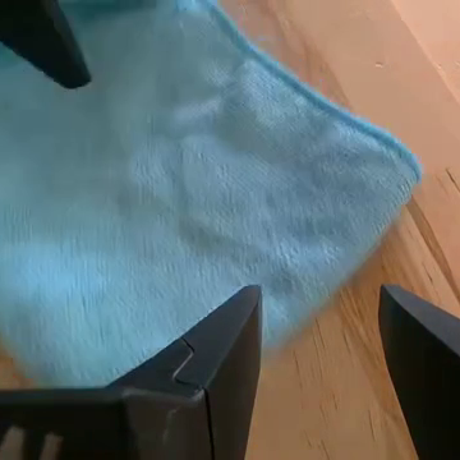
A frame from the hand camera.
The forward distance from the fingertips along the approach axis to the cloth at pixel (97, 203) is 0.075 m.
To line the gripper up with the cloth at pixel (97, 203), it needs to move 0.091 m to the left.
